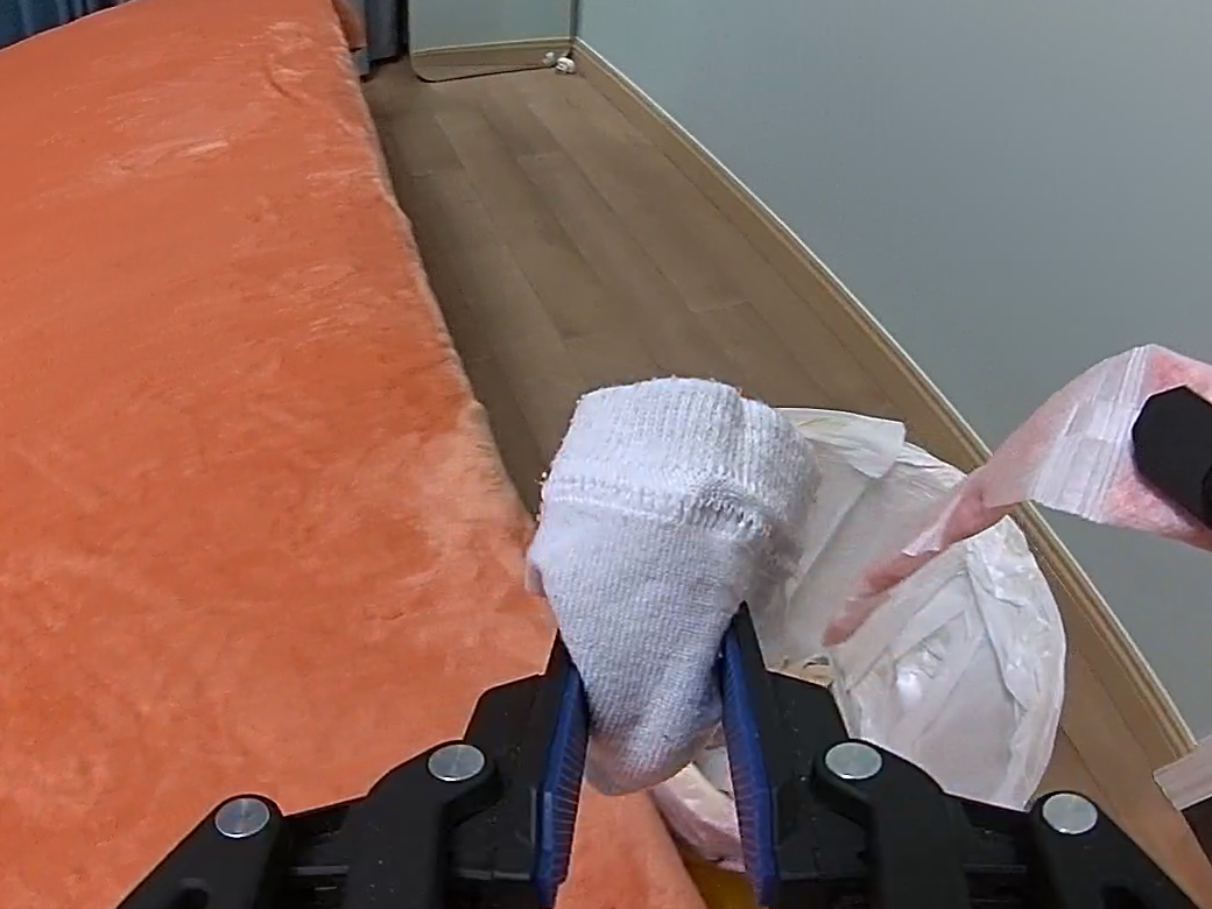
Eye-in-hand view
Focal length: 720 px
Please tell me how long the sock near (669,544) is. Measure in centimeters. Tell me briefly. Roughly 5.7 cm at its longest.
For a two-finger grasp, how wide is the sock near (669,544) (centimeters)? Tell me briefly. About 3.2 cm across.
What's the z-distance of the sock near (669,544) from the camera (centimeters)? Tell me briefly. The camera is 10.2 cm from the sock near (669,544).
